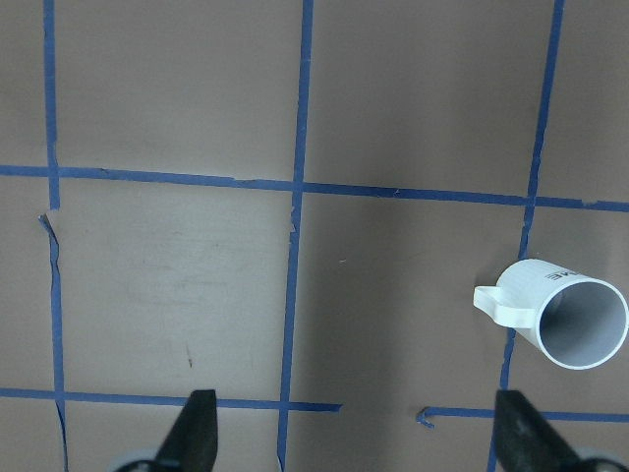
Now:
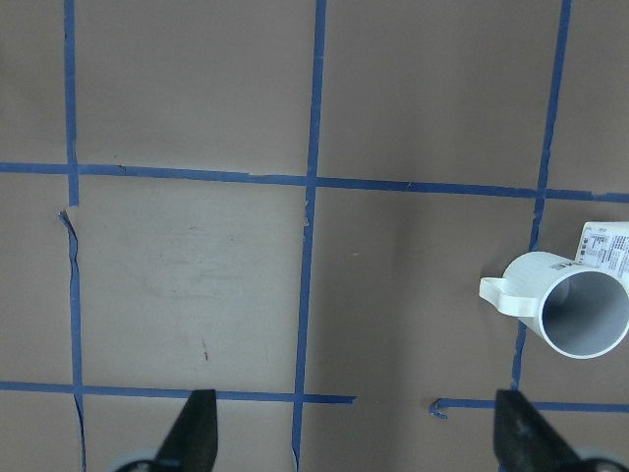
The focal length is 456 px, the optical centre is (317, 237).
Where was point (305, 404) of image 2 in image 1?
[290, 412]
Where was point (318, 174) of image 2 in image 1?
[305, 179]
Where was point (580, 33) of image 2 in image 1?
[572, 39]
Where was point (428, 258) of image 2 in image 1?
[416, 265]
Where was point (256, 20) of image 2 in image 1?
[241, 21]
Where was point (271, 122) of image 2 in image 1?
[257, 126]
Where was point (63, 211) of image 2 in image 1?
[43, 215]
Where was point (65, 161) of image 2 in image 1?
[45, 164]
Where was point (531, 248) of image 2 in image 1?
[520, 256]
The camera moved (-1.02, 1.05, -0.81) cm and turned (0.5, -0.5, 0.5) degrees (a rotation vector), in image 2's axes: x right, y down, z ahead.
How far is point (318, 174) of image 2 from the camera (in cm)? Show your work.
Same point in image 1: (305, 179)
Lens distortion: small
With the camera's turn undone = (305, 179) rotated by (-0.5, 0.5, -0.5) degrees = (309, 183)
Disparity in x = 309 - 318 = -9 px, too small to triangulate
Estimated depth ≈ 46.9 cm
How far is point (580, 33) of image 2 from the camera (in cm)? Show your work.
Same point in image 1: (572, 39)
Lens distortion: small
With the camera's turn undone = (572, 39) rotated by (-0.5, 0.5, -0.5) degrees = (575, 41)
Disparity in y = 41 - 33 = 8 px, too small to triangulate
Estimated depth ≈ 45.4 cm
